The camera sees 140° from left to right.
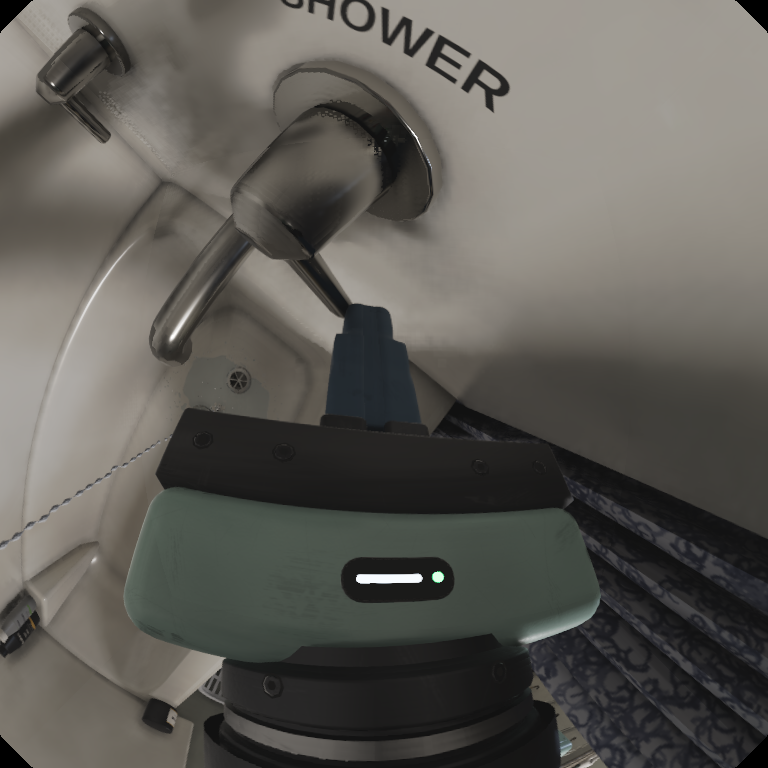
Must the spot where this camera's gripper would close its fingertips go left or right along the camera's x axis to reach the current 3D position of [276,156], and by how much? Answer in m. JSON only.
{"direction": "left", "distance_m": 0.019}

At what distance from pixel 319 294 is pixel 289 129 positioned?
0.220 ft

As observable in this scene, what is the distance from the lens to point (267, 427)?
0.06 m

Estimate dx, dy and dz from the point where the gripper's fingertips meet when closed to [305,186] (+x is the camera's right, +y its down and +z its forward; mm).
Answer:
(-10, -24, -84)

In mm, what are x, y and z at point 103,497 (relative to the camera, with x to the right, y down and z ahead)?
(-897, 363, 671)

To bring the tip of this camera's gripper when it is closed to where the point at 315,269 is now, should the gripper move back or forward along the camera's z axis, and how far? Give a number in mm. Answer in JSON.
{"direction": "back", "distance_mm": 47}

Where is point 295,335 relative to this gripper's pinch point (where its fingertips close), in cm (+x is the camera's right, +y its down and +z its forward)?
(-18.4, -8.0, 51.3)

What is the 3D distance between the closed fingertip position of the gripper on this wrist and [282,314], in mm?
400

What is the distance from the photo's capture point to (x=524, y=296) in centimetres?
10.5

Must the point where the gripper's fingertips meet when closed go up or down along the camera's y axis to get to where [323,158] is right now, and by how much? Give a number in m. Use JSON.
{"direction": "up", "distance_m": 0.032}

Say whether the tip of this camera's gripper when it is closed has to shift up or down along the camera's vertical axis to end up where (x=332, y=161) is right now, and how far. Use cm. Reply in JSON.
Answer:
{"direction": "up", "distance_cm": 3.1}

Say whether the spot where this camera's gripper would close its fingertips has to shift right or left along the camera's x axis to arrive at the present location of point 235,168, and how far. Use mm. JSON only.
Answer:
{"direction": "left", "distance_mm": 93}

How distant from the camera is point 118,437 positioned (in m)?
0.64

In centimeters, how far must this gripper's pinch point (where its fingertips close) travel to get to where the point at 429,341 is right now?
12.8

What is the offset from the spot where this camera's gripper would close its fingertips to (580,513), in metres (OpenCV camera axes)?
(0.187, 0.143, 0.077)

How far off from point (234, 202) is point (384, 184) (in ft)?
0.14

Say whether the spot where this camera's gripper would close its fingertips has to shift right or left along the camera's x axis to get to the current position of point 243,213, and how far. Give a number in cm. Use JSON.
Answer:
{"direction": "left", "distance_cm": 2.8}

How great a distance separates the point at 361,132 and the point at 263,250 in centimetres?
4.4

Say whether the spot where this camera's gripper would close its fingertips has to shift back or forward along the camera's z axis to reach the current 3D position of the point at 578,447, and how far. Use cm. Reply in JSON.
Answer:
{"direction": "forward", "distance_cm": 6.3}

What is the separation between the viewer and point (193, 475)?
5.0cm
